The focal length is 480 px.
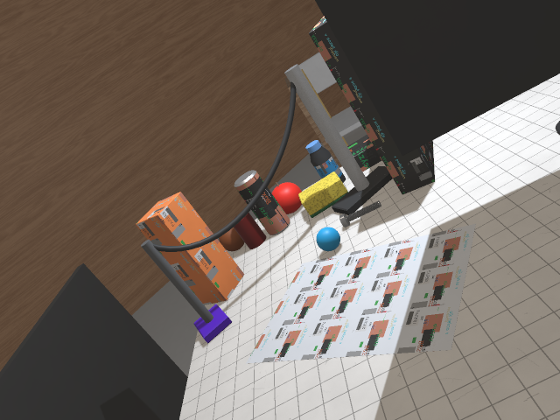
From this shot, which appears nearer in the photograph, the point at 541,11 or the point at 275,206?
the point at 541,11

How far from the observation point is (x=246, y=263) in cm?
95.3

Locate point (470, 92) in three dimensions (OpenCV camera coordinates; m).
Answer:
(0.244, -0.151, 0.618)

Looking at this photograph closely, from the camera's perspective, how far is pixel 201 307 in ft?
2.604

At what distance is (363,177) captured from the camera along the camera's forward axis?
0.881 m

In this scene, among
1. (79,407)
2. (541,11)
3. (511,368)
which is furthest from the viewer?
(79,407)

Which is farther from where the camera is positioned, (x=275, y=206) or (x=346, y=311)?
(x=275, y=206)

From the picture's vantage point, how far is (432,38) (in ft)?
1.948

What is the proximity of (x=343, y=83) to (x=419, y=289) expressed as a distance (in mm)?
336

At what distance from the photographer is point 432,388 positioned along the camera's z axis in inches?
18.09

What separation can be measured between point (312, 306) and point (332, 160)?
1.286 feet

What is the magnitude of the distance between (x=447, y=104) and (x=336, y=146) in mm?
256

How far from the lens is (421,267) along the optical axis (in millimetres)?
622

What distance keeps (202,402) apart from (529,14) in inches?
25.21

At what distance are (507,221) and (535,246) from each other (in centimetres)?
6.8

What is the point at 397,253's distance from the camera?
68.0cm

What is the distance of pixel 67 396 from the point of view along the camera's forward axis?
0.909 metres

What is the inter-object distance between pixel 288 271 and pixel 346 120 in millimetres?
2156

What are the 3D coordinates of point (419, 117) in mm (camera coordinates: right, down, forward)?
(185, -122, 639)

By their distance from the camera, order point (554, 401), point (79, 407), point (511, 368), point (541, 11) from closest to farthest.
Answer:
point (554, 401)
point (511, 368)
point (541, 11)
point (79, 407)

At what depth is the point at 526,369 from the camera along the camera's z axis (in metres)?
0.419

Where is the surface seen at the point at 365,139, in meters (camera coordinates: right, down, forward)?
(0.182, -0.151, 1.031)
